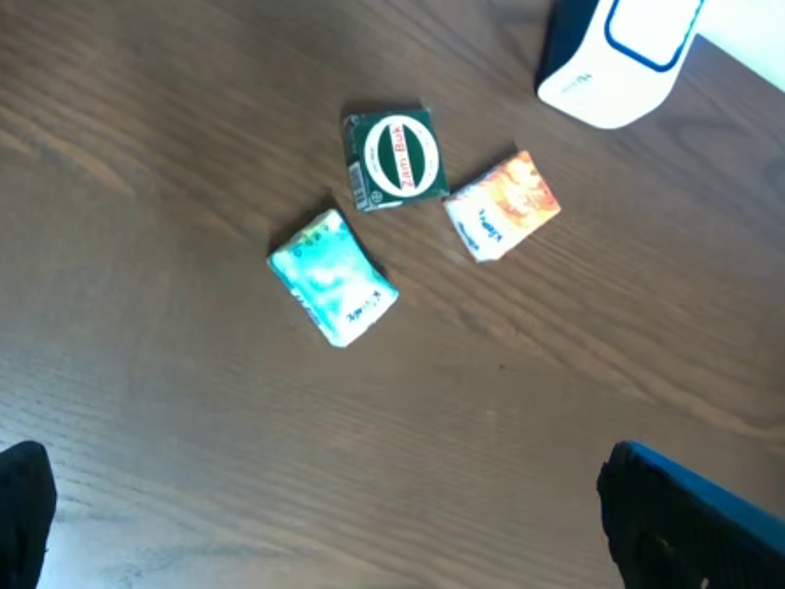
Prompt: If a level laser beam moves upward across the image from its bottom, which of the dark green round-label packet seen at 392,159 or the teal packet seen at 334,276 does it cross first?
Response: the teal packet

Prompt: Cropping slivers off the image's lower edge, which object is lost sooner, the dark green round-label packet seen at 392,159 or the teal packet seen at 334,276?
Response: the teal packet

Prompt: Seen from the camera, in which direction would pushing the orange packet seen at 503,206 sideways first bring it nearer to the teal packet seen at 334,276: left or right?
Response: left

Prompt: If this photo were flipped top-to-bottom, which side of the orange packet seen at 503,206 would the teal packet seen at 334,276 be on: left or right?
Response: left

